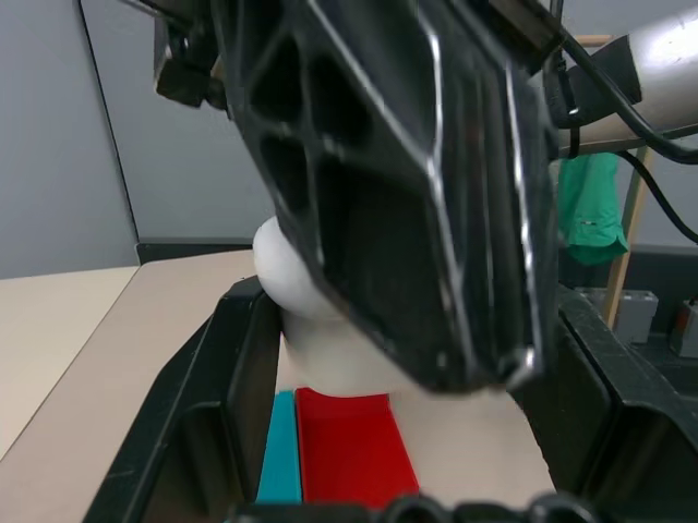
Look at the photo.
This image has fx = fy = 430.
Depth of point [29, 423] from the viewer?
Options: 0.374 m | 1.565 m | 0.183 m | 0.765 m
0.374 m
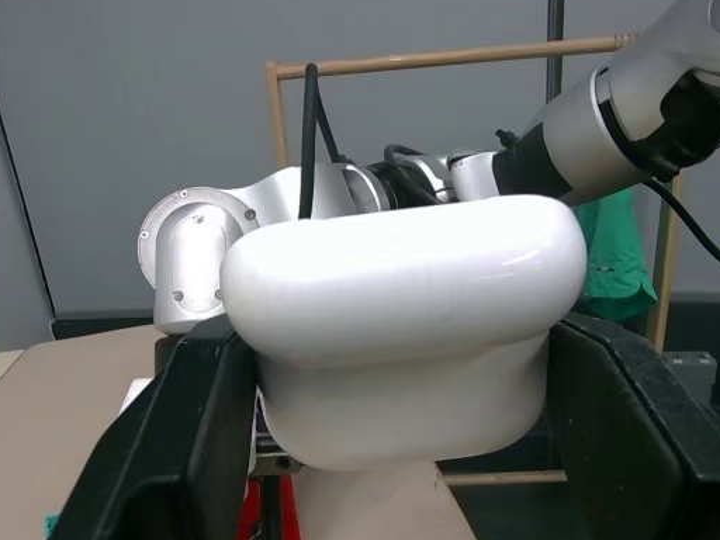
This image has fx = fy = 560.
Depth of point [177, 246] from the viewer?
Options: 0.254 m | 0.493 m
0.254 m
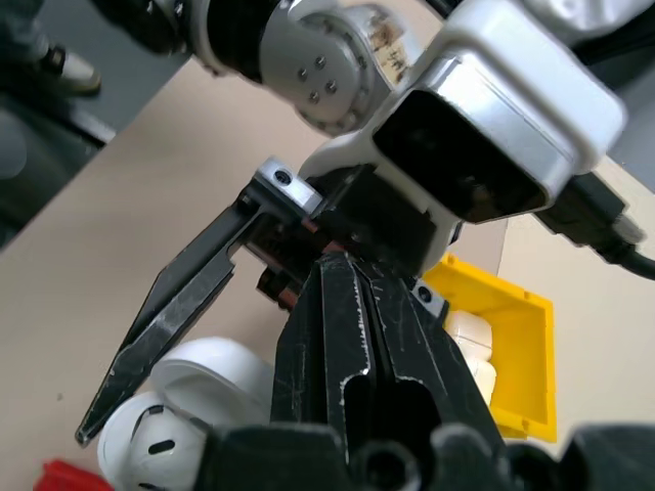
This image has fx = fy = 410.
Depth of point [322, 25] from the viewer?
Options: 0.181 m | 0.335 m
0.181 m
